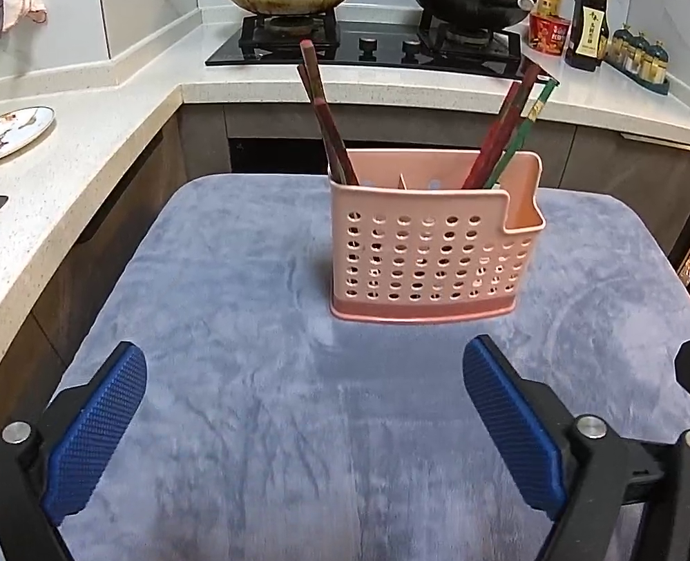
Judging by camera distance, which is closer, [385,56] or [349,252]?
[349,252]

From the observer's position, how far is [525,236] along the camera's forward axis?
33.7 centimetres

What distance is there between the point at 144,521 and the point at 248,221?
35.7 centimetres

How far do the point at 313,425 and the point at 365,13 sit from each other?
116.0 centimetres

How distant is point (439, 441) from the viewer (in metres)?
0.313

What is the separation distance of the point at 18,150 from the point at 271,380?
1.730 feet

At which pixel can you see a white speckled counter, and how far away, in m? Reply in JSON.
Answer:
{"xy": [38, 159], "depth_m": 0.467}

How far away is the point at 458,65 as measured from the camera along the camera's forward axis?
78.4 cm

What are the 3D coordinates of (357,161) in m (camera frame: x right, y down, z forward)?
(0.011, -0.099, 0.346)

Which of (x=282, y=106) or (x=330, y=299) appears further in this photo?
(x=282, y=106)

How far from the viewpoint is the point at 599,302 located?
414 mm

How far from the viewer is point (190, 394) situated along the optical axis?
33.3 cm

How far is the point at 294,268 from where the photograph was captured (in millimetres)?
446

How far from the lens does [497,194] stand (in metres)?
0.300

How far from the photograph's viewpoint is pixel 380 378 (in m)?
0.354

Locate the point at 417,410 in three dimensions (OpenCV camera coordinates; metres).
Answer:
(0.060, 0.107, 0.333)

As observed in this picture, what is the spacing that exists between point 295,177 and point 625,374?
477mm

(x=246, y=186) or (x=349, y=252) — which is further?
(x=246, y=186)
